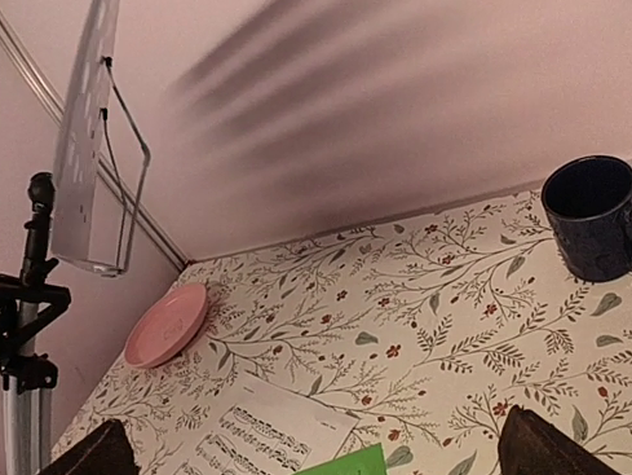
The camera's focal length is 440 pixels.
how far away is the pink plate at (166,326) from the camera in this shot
It's 77.9 centimeters away.

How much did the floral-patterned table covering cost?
The photo can't tell me what the covering cost.

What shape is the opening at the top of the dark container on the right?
The opening is round.

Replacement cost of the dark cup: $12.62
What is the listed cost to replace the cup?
$12.62

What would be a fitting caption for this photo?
Sheet music on a floral tabletop

